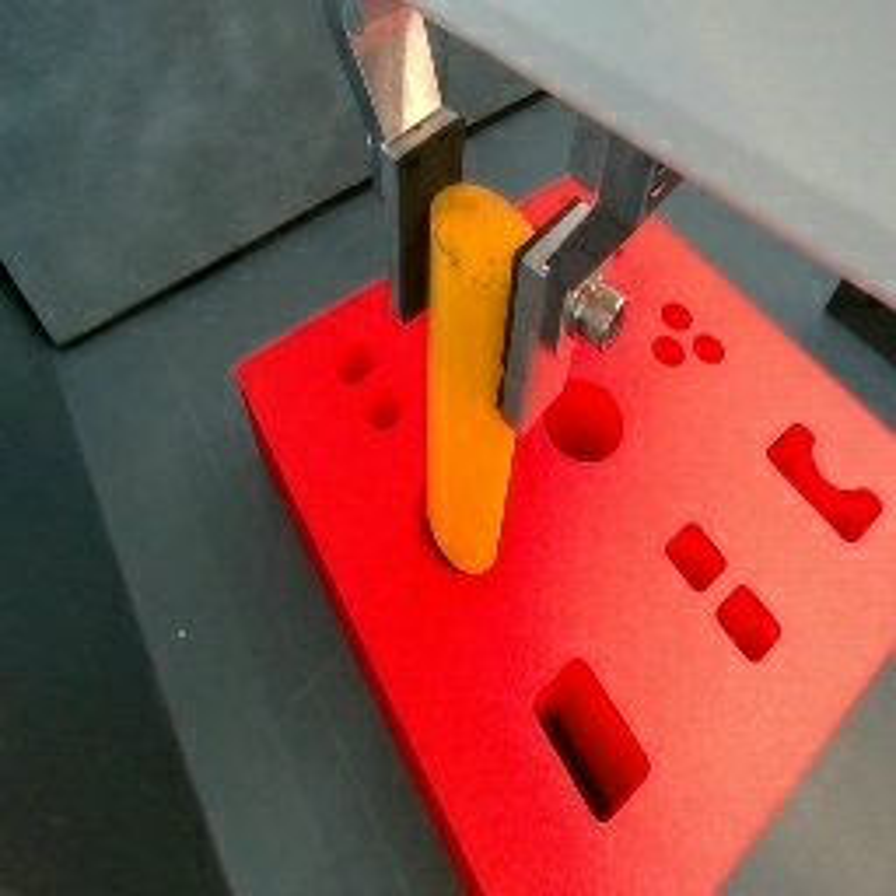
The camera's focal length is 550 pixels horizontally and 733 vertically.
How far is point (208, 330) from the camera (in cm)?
32.8
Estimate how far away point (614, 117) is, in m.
0.07
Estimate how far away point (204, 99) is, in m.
0.34
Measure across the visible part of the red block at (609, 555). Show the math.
Physical size ≈ 23.5 cm
Edge pixels: (365, 671), (881, 428)
Apparent size = √((881 − 365)² + (671 − 428)²) = 570 px
